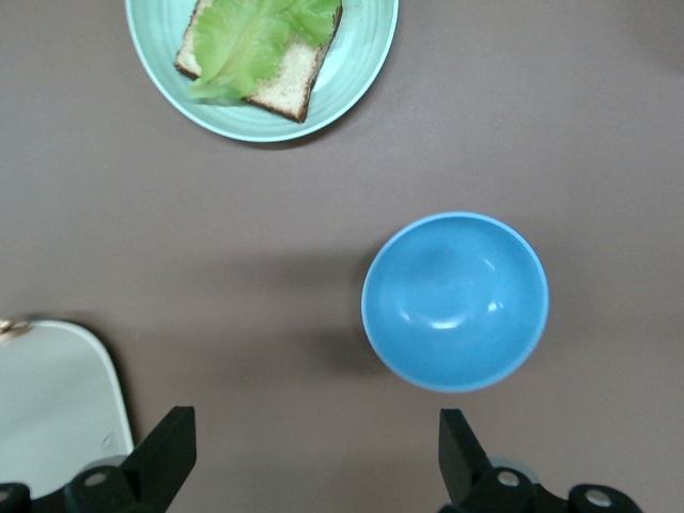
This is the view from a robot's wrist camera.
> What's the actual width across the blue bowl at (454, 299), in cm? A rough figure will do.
13 cm.
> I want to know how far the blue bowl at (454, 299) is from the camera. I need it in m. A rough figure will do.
0.34 m.
